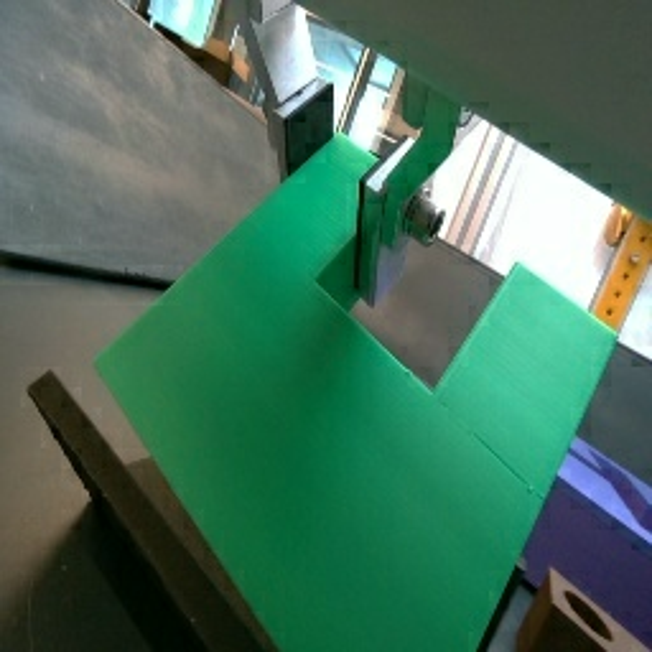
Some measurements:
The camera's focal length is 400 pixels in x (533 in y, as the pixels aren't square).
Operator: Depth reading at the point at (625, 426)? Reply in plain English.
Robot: Somewhere near 466 mm.
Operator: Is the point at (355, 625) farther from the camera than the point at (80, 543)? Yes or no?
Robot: no
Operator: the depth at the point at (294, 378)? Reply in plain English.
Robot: 100 mm, roughly.
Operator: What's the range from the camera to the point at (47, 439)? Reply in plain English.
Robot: Its depth is about 141 mm.
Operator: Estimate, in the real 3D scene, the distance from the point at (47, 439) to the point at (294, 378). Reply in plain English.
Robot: roughly 102 mm
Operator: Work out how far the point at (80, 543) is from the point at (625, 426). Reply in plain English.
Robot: Looks like 558 mm.
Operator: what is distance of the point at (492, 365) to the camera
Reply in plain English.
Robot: 100 mm.
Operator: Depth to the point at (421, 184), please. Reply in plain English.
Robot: It's about 112 mm away.
